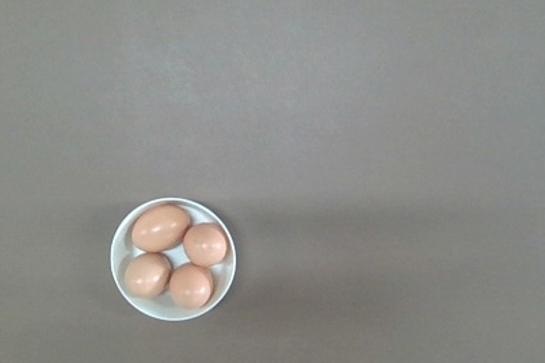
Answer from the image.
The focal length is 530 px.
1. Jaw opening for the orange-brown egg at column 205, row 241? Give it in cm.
4.2 cm
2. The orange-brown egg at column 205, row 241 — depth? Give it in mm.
490 mm
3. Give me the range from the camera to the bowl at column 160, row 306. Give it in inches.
19.9 in
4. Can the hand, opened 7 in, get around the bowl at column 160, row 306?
Yep
